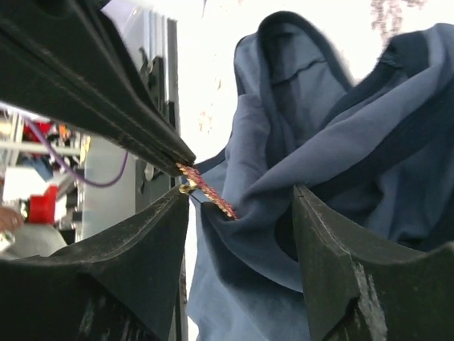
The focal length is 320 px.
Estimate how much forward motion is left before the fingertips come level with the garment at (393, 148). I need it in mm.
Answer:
Around 19 mm to go.
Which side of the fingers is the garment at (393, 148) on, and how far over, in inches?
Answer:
That's 3.0 in to the right.
